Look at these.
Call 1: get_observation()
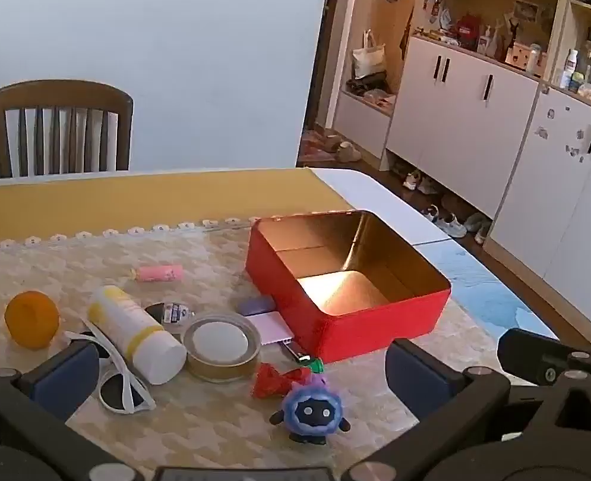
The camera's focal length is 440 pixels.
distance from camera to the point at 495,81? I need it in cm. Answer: Depth: 213.5 centimeters.
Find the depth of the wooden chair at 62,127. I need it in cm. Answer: About 119.4 centimeters from the camera.
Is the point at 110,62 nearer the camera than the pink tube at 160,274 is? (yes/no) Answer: no
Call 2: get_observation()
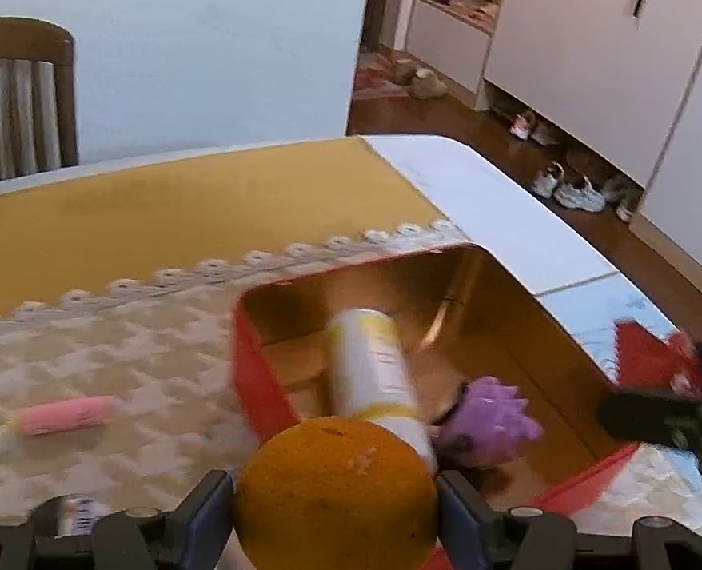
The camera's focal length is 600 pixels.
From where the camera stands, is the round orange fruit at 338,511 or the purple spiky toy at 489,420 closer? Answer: The closer one is the round orange fruit.
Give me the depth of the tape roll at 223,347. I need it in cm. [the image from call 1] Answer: Its depth is about 40.8 centimeters.
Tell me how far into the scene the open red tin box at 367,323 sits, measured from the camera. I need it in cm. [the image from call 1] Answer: That's 43.3 centimeters.
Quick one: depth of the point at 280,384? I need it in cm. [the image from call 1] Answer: It's roughly 38.5 centimeters from the lens.
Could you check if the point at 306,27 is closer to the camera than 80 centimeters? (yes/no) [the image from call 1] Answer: no
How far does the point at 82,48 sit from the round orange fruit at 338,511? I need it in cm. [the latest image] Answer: Best guess: 118.7 centimeters.
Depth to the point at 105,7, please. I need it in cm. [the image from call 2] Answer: Maybe 101.8 centimeters.
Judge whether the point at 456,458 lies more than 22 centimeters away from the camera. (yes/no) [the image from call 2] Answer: yes
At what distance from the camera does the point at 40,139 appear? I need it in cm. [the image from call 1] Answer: It's 116.0 centimeters away.
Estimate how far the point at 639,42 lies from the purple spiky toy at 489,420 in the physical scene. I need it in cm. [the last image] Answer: They're about 210.6 centimeters apart.
